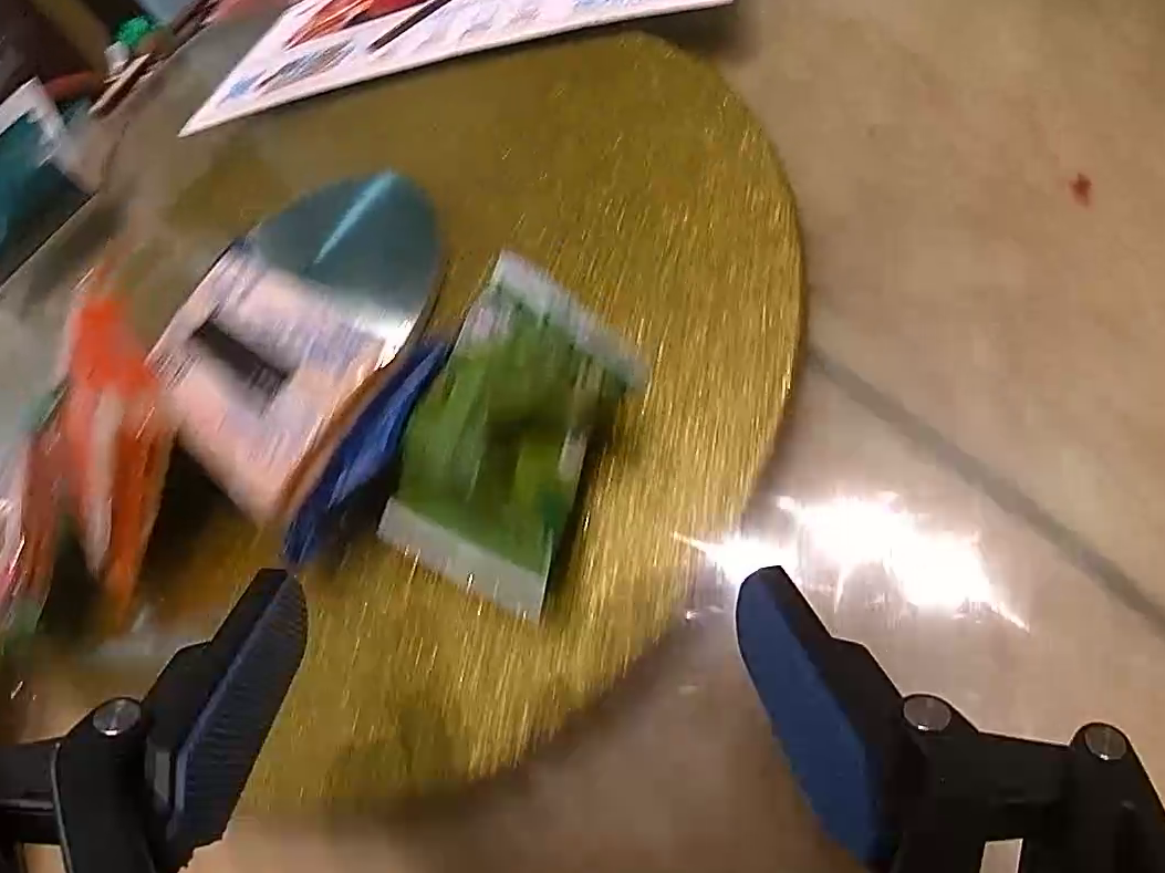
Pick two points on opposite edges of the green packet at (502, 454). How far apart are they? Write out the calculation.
Physical size ≈ 6.4 cm
Endpoints: (448, 577), (572, 298)
Size in pixels = √((572 - 448)² + (577 - 298)²) = 305 px
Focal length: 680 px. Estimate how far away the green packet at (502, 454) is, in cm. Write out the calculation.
Depth = focal length · physical size / size in pixels = 680 · 6.4 / 305 = 14.3 cm
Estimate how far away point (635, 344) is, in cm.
16.3
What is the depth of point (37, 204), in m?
0.36
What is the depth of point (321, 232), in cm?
22.8
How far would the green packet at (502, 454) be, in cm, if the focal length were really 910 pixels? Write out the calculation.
Depth = focal length · physical size / size in pixels = 910 · 6.4 / 305 = 19.1 cm
